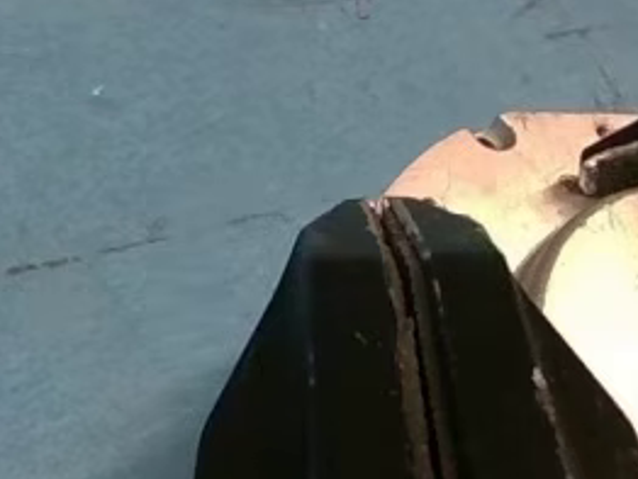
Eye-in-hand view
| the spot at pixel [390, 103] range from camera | 0.195 m |
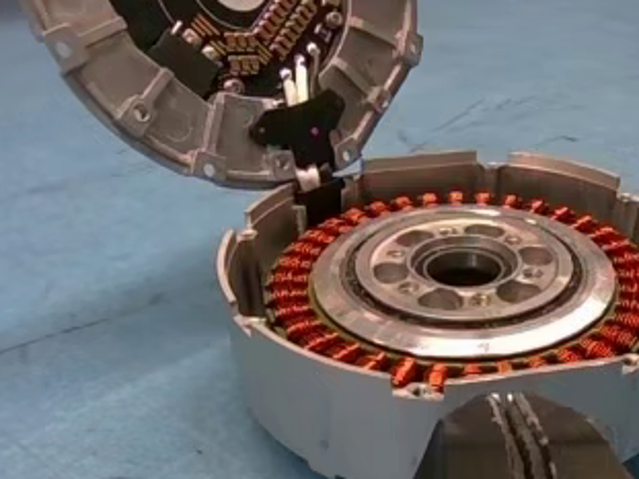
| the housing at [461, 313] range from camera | 0.142 m |
